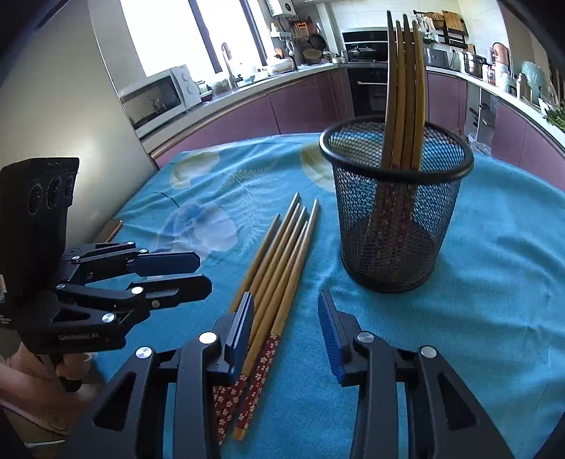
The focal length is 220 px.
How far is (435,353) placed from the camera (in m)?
0.060

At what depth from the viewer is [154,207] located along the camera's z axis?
337mm

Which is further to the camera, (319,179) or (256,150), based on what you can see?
(256,150)

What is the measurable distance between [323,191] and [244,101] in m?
0.875

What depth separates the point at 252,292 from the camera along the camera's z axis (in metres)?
0.167

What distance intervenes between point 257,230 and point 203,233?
7.1 centimetres

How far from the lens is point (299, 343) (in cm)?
13.3

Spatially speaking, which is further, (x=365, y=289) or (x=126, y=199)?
(x=126, y=199)

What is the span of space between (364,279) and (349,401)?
0.084m

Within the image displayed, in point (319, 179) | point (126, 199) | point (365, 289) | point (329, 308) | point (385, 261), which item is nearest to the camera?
point (329, 308)

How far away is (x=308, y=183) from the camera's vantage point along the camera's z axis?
25.5 cm

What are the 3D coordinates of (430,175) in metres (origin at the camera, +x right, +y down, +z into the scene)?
(0.058, -0.027, 0.069)

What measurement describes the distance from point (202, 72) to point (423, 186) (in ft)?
6.135

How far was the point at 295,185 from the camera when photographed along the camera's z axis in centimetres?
26.0

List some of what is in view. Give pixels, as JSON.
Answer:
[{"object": "blue cloth", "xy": [494, 282]}]

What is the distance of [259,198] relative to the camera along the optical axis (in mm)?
260

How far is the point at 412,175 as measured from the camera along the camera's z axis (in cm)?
7.1

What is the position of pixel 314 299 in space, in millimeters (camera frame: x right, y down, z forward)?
(22, 40, 153)
